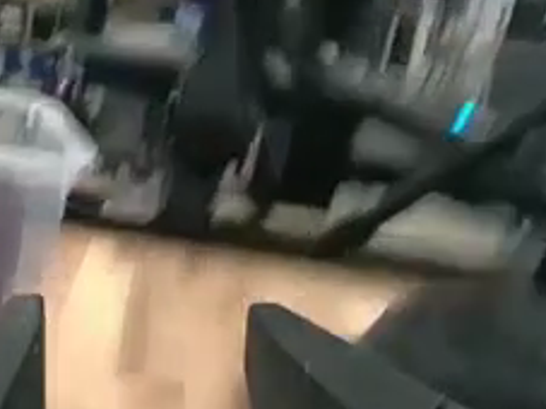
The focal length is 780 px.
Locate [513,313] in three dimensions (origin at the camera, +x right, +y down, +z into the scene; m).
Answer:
(0.202, 0.095, 0.748)

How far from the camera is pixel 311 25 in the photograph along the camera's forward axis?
0.46 m

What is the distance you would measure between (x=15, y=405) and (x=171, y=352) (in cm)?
48.1

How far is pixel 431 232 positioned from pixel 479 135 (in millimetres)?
107

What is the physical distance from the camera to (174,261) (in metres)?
0.71

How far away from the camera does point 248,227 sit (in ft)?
2.63

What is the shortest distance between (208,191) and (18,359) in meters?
0.70

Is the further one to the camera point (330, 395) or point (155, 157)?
point (155, 157)

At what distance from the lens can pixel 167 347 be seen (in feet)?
1.80

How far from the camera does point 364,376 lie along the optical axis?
8.7cm

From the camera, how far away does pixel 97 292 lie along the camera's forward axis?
0.61 metres

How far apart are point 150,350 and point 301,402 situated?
46.5 cm

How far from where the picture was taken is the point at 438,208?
33.94 inches

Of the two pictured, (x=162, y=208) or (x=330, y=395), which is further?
(x=162, y=208)

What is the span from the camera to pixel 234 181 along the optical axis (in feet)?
2.70

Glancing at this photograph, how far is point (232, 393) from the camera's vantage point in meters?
0.51

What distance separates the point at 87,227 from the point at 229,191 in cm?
15.8

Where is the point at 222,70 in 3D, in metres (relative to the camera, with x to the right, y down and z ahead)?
(-0.048, -0.121, 0.713)

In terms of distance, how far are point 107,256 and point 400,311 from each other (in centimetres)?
25.5

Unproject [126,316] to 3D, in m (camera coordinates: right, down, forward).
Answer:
(-0.111, 0.085, 0.582)
